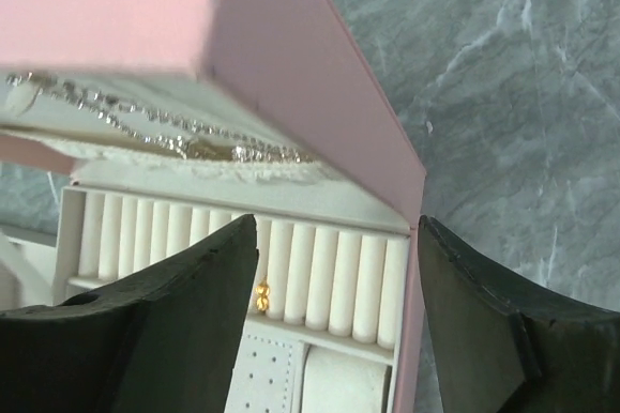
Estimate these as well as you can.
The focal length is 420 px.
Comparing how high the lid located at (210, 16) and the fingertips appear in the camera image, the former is higher.
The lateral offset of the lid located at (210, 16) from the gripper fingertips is 1 centimeter left.
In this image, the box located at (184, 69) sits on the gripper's left.
